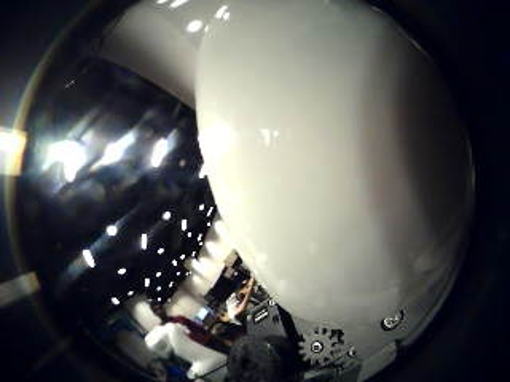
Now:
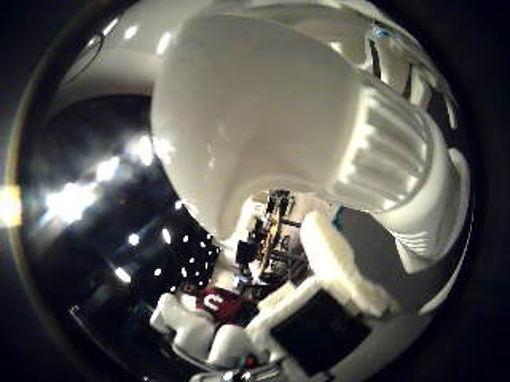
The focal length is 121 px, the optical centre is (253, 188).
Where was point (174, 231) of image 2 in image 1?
[152, 239]
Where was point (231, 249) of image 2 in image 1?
[202, 277]
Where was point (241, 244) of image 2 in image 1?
[221, 279]
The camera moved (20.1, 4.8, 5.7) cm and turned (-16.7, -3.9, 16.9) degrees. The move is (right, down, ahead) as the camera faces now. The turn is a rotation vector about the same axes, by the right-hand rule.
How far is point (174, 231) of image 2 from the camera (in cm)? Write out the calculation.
Match in image 1: (152, 239)
Lens distortion: too large to triangulate
Depth by eye ≈ 361.5 cm
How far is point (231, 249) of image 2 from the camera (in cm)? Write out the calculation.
Match in image 1: (202, 277)
Lens distortion: too large to triangulate
Depth by eye ≈ 659.7 cm
